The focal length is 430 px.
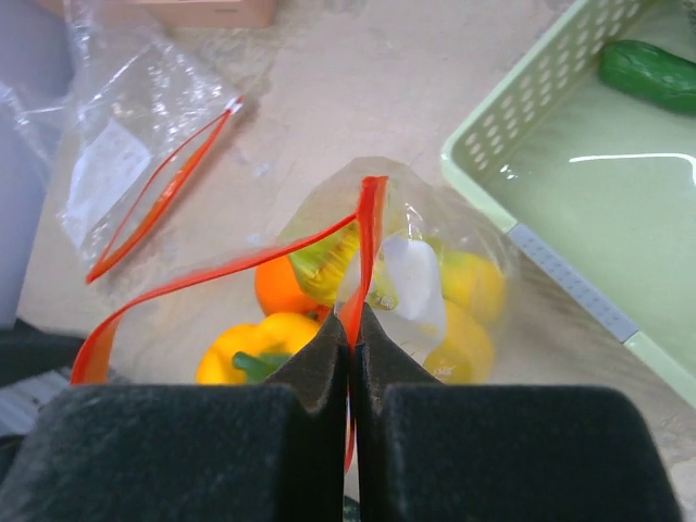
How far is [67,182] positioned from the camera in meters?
0.44

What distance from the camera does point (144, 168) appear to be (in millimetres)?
444

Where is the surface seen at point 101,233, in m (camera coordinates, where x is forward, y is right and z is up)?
(0.451, -0.271, 0.036)

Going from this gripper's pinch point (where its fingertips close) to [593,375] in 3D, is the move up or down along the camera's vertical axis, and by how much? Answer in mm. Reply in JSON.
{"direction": "down", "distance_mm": 58}

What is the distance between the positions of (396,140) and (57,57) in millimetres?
497

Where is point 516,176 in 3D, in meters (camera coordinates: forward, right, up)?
(0.317, 0.120, 0.067)

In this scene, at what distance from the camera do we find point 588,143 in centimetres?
29.8

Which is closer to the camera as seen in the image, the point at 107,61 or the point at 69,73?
the point at 107,61

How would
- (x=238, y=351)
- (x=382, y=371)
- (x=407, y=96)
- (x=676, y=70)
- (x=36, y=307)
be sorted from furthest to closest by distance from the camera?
(x=36, y=307) > (x=407, y=96) > (x=676, y=70) > (x=238, y=351) > (x=382, y=371)

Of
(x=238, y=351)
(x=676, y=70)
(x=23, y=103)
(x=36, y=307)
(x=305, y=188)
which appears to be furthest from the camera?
(x=36, y=307)

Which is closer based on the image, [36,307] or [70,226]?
[70,226]

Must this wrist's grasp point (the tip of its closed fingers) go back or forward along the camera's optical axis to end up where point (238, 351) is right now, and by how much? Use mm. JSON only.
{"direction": "forward", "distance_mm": 51}

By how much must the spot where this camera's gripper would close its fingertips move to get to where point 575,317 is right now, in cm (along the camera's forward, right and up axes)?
(14.5, 15.4, -1.9)

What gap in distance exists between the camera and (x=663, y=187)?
0.28m

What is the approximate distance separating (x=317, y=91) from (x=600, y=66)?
9.04 inches

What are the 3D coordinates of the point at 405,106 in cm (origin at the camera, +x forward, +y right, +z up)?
(35.7, 4.2, 13.5)

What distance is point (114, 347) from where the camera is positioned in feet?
1.55

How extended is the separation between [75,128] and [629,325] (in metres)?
0.50

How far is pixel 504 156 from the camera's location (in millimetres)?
317

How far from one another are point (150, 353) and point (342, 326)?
0.40 m

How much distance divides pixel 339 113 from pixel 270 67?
9.7 cm

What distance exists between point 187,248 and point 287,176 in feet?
0.44

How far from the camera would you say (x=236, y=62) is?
1.424 ft

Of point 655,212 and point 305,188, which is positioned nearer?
point 655,212

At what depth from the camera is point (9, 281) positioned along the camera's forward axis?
1.849 feet

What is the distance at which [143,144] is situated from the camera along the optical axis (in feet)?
1.44

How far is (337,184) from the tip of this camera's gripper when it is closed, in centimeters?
23.9
